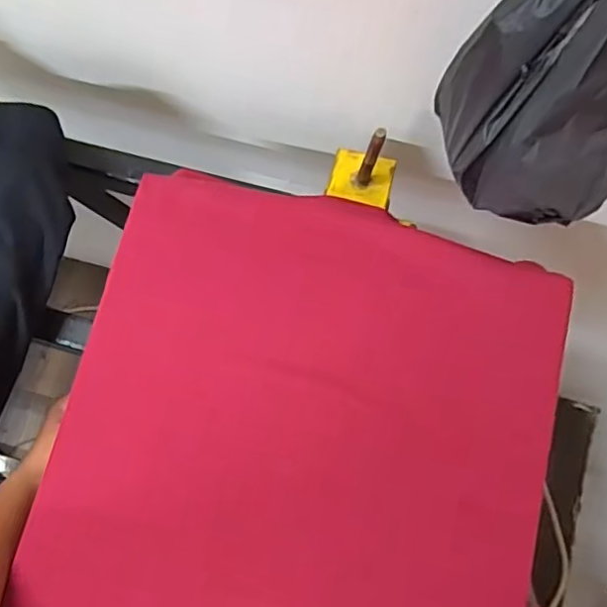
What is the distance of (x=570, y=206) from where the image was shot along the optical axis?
0.518m

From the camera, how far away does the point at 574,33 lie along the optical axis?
431 millimetres

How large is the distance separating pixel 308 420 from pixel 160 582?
0.197 meters

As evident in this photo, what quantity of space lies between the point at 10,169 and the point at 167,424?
0.267 m

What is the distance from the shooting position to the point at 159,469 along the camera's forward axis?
500 mm

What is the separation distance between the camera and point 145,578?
464 millimetres

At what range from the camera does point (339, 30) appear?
2.504 ft

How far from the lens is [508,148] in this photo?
19.04 inches

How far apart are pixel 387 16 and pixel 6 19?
434 mm

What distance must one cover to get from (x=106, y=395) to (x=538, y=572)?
0.895m

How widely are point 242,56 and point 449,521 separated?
23.02 inches

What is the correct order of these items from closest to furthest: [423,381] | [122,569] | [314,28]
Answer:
[122,569], [423,381], [314,28]

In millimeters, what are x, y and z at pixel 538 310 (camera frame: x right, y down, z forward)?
(201, 11, 559)

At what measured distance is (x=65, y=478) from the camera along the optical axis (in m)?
0.460

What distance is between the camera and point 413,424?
0.558 meters

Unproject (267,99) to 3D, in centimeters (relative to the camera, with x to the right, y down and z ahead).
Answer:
(-5.1, -25.7, 79.3)

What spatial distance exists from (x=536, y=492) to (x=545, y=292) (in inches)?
6.84

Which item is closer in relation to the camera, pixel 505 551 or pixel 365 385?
pixel 505 551

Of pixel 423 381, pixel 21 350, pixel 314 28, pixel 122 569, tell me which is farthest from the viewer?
pixel 314 28

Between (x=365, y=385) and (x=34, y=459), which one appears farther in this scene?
(x=365, y=385)

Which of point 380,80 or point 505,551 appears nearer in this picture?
point 505,551

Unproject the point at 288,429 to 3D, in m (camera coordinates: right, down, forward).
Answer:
(-0.015, 0.121, 0.552)

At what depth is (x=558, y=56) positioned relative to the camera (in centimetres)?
44.0
